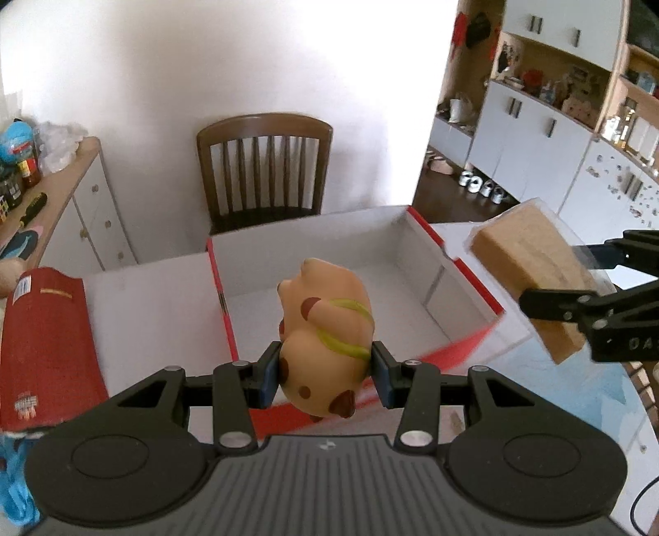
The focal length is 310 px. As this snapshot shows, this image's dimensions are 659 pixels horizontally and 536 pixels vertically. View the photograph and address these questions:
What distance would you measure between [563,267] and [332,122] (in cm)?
102.4

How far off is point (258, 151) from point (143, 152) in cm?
40.2

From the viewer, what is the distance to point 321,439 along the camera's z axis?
61 mm

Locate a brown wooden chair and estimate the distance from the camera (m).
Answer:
(265, 169), 1.047 m

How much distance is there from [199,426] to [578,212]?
7.372 feet

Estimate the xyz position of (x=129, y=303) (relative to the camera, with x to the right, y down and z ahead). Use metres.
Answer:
(-0.286, 0.040, 0.383)

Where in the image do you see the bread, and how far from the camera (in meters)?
(531,272), 0.162 meters

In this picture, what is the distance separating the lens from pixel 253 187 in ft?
3.529

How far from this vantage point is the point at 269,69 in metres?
0.807

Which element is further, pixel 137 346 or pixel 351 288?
pixel 137 346

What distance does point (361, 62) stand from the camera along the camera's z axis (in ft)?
2.882

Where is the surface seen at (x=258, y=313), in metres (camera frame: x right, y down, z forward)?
(-0.089, 0.050, 0.397)

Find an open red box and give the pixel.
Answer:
(470,279)

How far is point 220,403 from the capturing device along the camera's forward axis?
0.076 metres

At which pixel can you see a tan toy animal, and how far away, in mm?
(325, 330), 135 mm

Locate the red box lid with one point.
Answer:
[45, 342]

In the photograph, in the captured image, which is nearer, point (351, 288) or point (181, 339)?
point (351, 288)

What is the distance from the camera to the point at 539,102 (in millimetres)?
1515

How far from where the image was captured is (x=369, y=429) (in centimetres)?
30.5

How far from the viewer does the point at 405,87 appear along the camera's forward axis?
995 millimetres

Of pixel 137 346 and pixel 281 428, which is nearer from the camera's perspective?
pixel 281 428

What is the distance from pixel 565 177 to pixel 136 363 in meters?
2.329
